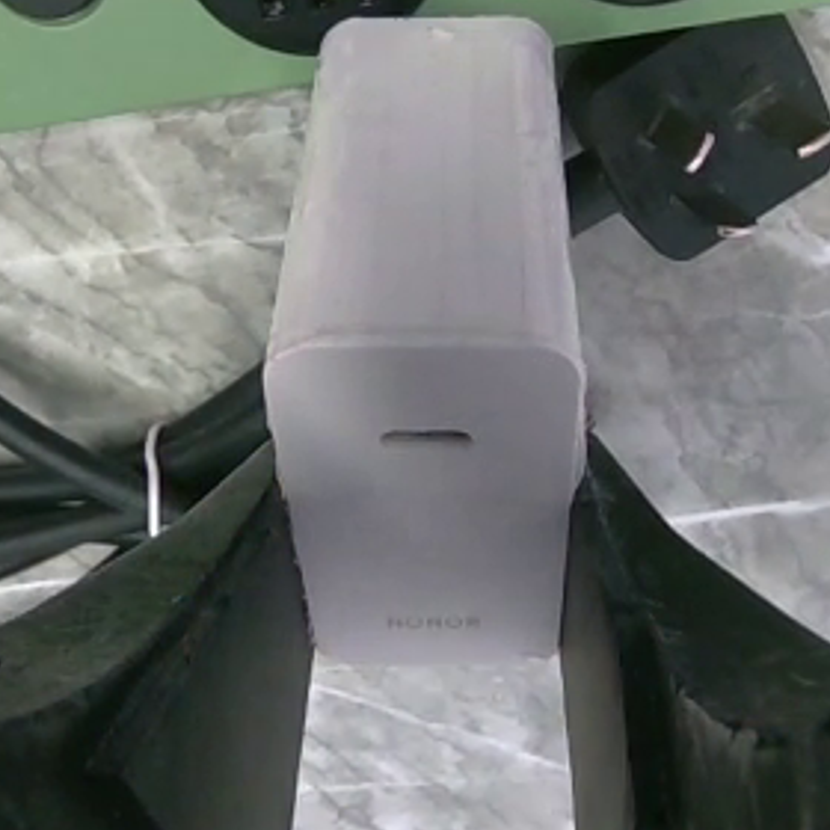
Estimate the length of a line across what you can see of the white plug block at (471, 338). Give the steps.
Physical span: about 2.8 cm
Opposite edges: (272, 348), (580, 334)
Span in pixels = sqrt((580 - 272)^2 + (348 - 334)^2) = 308 px
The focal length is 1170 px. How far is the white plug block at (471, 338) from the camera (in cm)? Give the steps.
Distance from the camera = focal length * physical span / span in pixels = 1170 * 2.8 / 308 = 10.6 cm
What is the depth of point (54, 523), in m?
0.210
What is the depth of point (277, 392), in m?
0.106
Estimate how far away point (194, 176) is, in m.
0.201
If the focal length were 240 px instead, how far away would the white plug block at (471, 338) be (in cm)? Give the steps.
Distance from the camera = focal length * physical span / span in pixels = 240 * 2.8 / 308 = 2.2 cm
